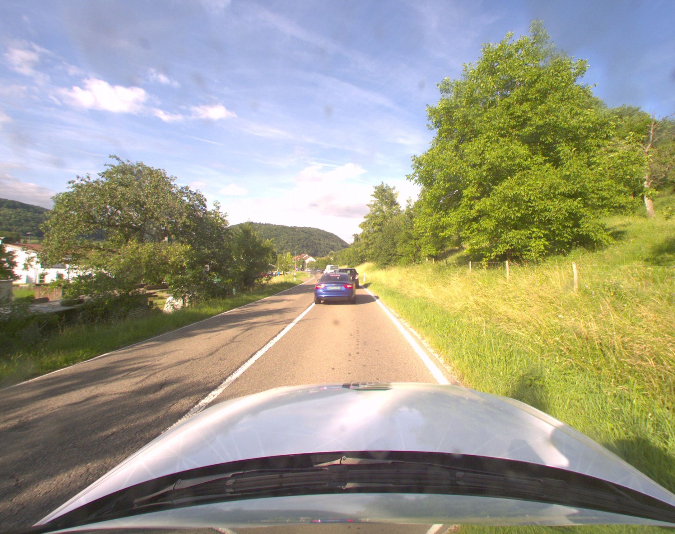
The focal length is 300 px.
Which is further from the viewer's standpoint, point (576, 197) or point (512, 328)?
point (576, 197)

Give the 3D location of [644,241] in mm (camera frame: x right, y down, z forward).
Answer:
(13564, -1108, 12191)

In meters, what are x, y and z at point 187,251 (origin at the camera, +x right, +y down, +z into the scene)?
(-5.48, -0.58, 11.67)

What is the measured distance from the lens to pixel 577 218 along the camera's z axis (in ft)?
43.2

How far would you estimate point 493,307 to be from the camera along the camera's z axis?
6.66m

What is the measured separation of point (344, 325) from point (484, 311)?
358 cm

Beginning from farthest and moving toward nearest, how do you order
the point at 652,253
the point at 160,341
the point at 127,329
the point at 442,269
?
the point at 442,269 → the point at 652,253 → the point at 127,329 → the point at 160,341

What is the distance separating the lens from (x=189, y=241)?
15325 mm

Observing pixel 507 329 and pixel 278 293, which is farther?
pixel 278 293

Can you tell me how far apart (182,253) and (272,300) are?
16.9ft

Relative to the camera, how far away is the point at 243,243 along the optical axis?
23448 millimetres

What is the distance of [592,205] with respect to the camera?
1301 cm

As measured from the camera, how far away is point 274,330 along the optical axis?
306 inches

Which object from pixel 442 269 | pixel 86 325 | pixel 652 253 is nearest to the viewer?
pixel 86 325

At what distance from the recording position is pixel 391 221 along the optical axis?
137ft

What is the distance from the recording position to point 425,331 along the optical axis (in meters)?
6.88

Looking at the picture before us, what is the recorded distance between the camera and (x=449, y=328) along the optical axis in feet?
22.5

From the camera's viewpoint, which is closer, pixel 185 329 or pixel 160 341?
pixel 160 341

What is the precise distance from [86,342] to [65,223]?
749 centimetres

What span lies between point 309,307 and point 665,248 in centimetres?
1329

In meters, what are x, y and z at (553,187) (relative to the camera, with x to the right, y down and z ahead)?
(8.85, -3.22, 11.64)

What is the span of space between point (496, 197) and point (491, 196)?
2.65ft

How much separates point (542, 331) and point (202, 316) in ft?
31.4
